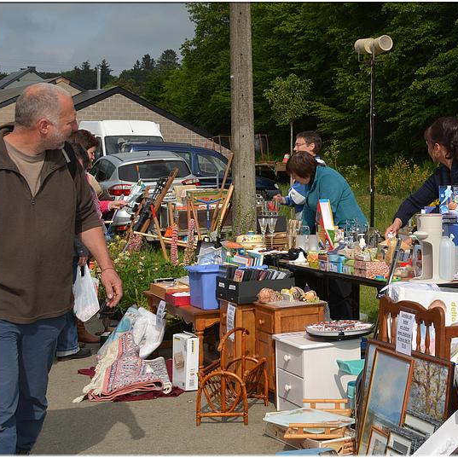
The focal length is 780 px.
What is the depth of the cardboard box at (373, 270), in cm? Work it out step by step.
Edges: (353, 269), (389, 269)
Physical span ~ 24.3 cm
Span in the image = 389 - 353 = 36 px
Distance = focal length * physical span / span in the image = 780 * 24.3 / 36 = 526.5 cm
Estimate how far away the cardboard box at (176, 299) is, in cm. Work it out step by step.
Edges: (165, 299), (190, 298)
Physical span ~ 20.6 cm
Span in the image = sqrt((190 - 165)**2 + (299 - 298)**2) = 25 px
Distance = focal length * physical span / span in the image = 780 * 20.6 / 25 = 642.7 cm
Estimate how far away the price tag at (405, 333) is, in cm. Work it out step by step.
Edges: (407, 312), (403, 354)
Physical span ~ 21.0 cm
Span in the image = sqrt((407 - 403)**2 + (354 - 312)**2) = 42 px
Distance = focal length * physical span / span in the image = 780 * 21.0 / 42 = 390.0 cm
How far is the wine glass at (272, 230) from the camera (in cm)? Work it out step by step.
Edges: (273, 216), (269, 247)
Physical span ~ 28.4 cm
Span in the image = sqrt((273 - 269)**2 + (247 - 216)**2) = 31 px
Distance = focal length * physical span / span in the image = 780 * 28.4 / 31 = 714.6 cm
